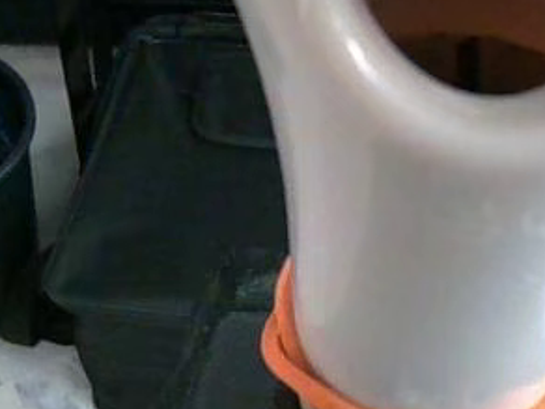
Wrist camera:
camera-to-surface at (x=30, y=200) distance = 896 mm
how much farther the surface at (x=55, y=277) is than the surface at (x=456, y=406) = 673 mm
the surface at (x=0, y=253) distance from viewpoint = 859 mm
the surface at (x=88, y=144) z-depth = 872 mm
